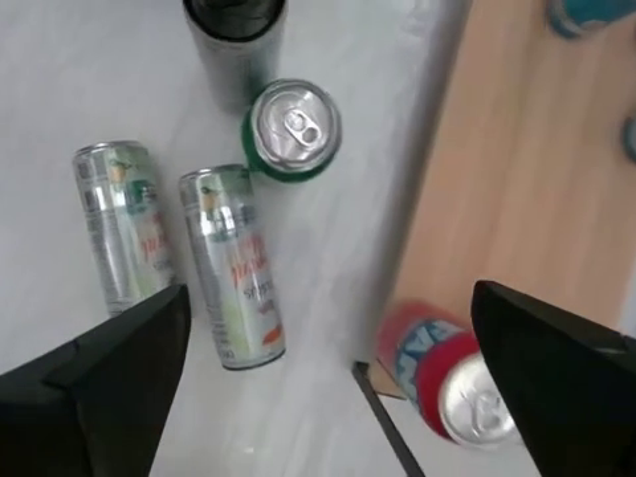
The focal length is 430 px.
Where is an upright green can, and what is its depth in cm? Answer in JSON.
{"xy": [292, 129], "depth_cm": 25.3}
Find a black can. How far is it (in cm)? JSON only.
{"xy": [235, 20], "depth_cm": 22.0}
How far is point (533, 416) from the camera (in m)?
0.08
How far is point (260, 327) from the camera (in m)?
0.33
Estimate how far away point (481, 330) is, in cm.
10.2
